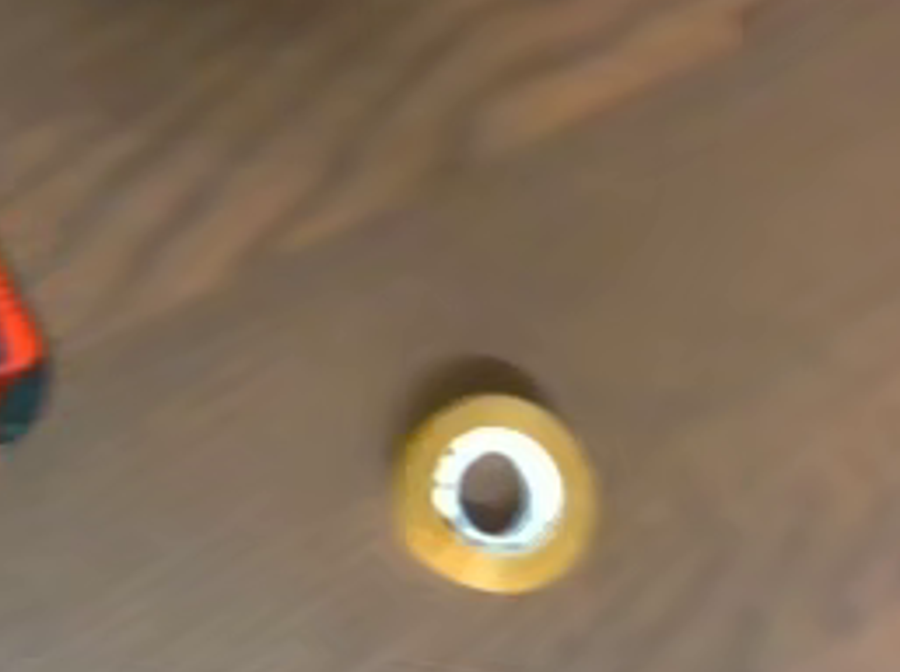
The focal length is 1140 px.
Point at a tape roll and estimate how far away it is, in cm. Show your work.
Location: (509, 551)
Edges: (397, 495), (593, 495)
Size in pixels = 593 − 397 = 196 px
Real size ≈ 5.7 cm
Depth = focal length × real size / size in pixels = 1140 × 5.7 / 196 = 33.2 cm
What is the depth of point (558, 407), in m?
0.345
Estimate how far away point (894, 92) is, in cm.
36.8
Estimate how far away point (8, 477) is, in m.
0.329
